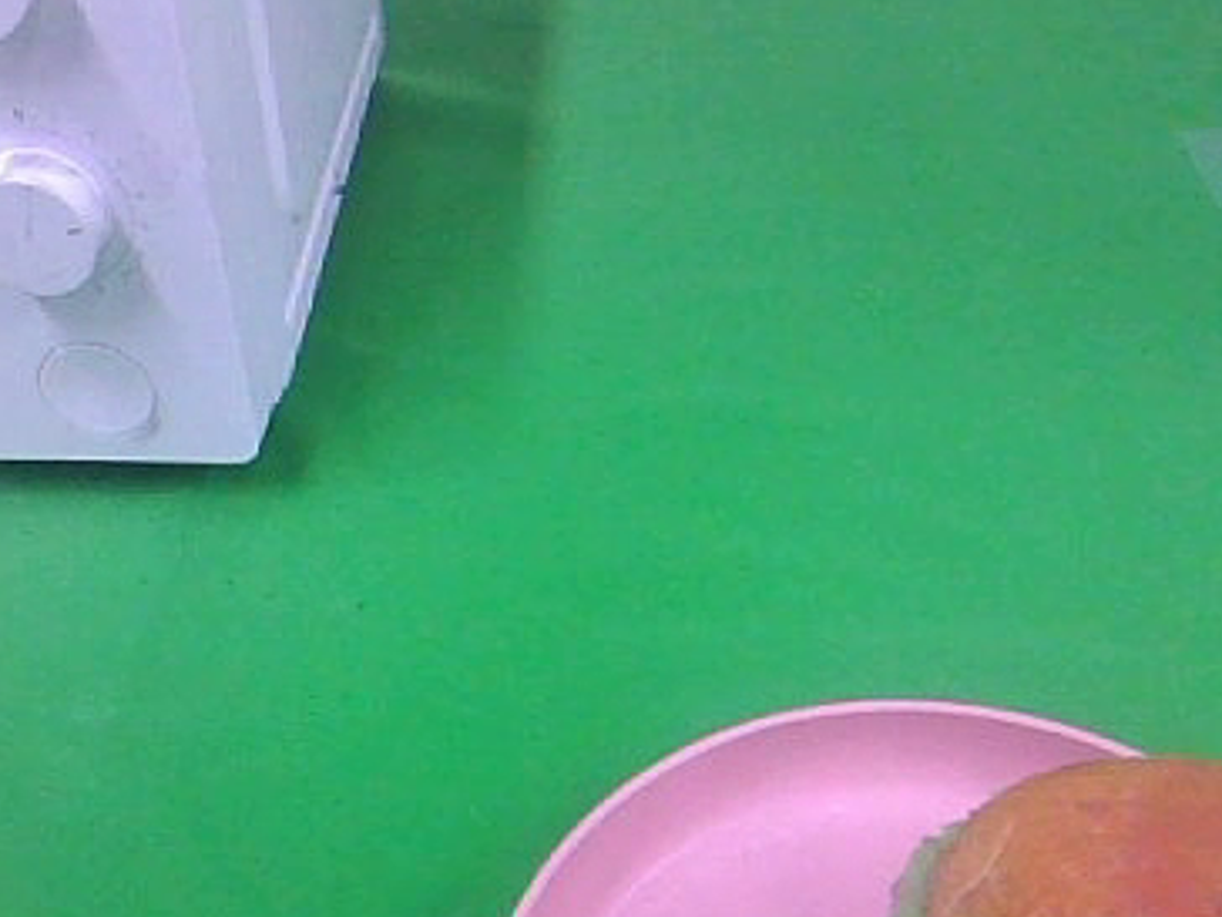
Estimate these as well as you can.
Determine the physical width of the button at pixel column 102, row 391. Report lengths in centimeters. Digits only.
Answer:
3.5
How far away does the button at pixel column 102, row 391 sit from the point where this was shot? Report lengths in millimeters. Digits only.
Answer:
509
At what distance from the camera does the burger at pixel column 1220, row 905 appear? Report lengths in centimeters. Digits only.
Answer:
31.9
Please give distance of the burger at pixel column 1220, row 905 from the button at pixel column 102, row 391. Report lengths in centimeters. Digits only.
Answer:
34.6
